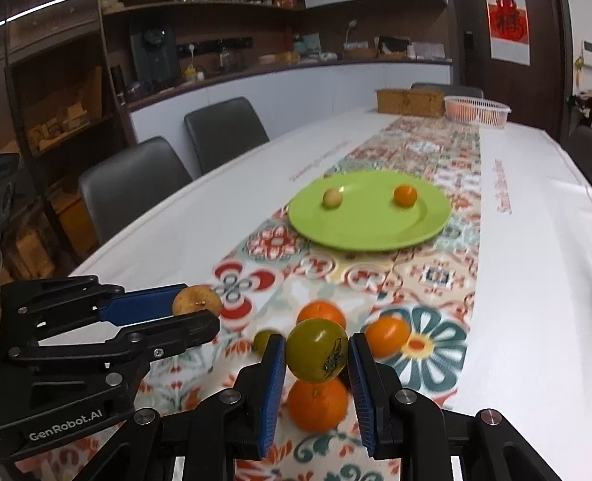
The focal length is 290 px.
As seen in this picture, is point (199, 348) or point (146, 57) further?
point (146, 57)

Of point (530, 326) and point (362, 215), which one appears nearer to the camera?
point (530, 326)

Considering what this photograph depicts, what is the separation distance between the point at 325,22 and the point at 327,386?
8.367ft

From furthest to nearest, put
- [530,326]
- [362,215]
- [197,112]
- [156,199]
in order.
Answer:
[197,112] > [156,199] > [362,215] > [530,326]

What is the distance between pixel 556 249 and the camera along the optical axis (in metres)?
0.258

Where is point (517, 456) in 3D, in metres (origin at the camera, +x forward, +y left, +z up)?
(0.040, -0.055, -0.053)

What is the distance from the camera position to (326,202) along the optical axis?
39.7 centimetres

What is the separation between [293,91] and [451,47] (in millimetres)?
1215

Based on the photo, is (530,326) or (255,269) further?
(255,269)

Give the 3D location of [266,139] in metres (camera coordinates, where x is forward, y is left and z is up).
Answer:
(1.306, 0.143, 0.476)

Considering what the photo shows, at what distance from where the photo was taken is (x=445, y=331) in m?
0.210

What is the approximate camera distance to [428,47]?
1.581 m

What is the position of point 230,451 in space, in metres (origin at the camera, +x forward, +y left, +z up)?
(0.058, 0.018, -0.053)

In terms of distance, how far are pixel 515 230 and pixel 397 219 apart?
0.552 ft

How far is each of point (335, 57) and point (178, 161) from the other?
5.487 feet

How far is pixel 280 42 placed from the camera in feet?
6.469

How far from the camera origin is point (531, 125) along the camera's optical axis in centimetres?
158.7

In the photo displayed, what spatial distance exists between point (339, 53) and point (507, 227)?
2251 millimetres

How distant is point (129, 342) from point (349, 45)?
8.009 ft

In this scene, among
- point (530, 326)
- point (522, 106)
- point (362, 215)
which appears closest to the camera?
point (530, 326)

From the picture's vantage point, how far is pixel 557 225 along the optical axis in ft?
0.968

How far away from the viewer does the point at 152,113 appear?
0.941 m

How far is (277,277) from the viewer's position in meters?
0.307
